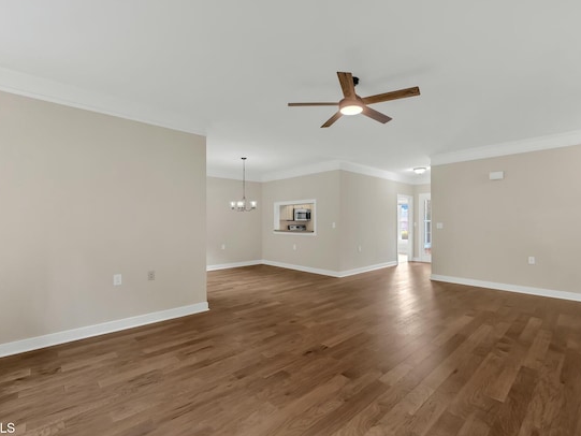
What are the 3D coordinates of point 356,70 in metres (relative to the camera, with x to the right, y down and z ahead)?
(0.60, -1.33, 2.57)

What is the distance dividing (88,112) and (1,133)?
2.43 ft

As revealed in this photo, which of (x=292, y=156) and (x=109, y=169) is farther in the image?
(x=292, y=156)

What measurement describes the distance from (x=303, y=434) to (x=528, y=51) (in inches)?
127

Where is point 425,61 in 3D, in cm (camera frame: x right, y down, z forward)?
(116, -134, 241)

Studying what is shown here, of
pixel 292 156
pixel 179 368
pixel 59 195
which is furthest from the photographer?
pixel 292 156

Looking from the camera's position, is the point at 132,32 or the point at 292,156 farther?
the point at 292,156

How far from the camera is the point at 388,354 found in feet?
8.43

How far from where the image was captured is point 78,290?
308 centimetres

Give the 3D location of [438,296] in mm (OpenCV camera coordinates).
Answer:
(2393, 1268, 4496)

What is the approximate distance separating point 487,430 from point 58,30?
12.7ft

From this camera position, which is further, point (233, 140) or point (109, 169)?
point (233, 140)

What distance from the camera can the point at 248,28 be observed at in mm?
2073

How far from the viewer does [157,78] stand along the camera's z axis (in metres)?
2.84

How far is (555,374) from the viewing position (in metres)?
2.19

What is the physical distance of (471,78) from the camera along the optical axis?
2672mm

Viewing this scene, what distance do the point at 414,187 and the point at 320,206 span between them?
3682 mm

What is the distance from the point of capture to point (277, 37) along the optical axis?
2152mm

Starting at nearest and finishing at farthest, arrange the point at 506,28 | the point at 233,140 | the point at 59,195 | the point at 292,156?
the point at 506,28, the point at 59,195, the point at 233,140, the point at 292,156

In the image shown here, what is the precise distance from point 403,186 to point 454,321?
5.45 meters

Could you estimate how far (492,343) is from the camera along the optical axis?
277cm

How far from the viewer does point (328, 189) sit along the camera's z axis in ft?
21.2

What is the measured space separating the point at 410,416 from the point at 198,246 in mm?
3118
